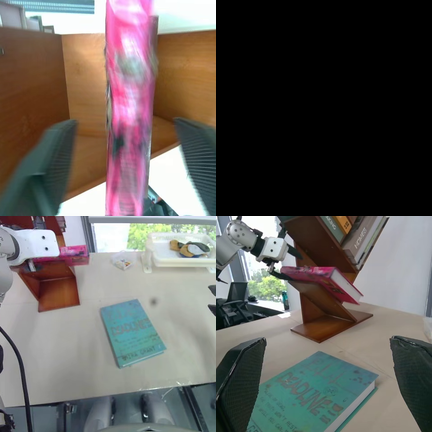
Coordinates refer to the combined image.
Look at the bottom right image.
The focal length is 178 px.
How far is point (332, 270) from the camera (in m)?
0.416
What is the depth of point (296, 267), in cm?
49.5
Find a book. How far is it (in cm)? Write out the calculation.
Pixel: (321, 283)
Endpoints: (298, 267), (363, 296)
Size in the image = √((363 − 298)² + (296 − 267)²) = 71 px
True size ≈ 20.1 cm
Distance from the camera = focal length × true size / size in the image = 178 × 20.1 / 71 = 50.4 cm
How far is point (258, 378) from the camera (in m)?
0.088
